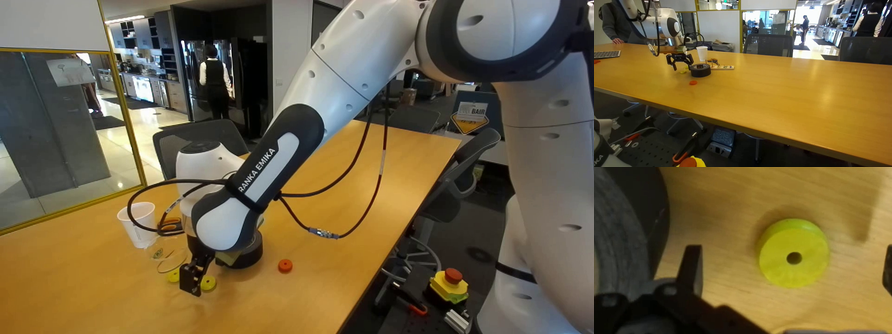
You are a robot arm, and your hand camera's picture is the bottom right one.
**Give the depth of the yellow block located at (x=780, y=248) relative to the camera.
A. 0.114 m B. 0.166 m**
B.

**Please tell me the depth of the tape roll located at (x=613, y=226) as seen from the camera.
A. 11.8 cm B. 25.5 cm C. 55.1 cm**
A.

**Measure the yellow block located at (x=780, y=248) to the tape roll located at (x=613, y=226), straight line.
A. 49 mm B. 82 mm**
B.

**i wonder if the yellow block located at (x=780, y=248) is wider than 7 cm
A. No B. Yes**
A.

